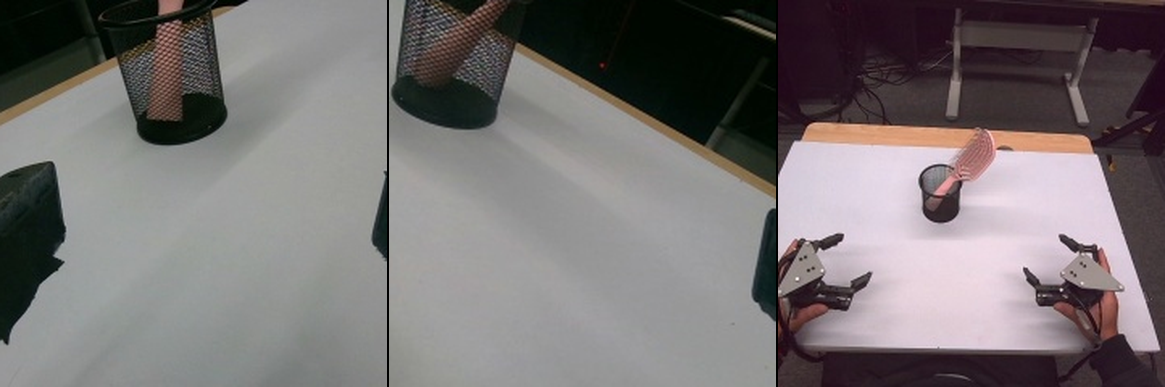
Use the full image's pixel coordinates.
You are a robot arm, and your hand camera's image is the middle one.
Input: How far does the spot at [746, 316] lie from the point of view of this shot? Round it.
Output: about 0.24 m
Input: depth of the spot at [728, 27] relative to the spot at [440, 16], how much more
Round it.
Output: about 0.79 m
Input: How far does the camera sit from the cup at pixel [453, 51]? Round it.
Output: about 0.26 m
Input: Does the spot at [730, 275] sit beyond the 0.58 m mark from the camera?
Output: no
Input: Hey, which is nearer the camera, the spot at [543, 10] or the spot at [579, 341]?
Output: the spot at [579, 341]
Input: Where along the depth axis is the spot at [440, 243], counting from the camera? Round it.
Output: about 0.19 m
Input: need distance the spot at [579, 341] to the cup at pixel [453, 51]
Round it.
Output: about 0.20 m
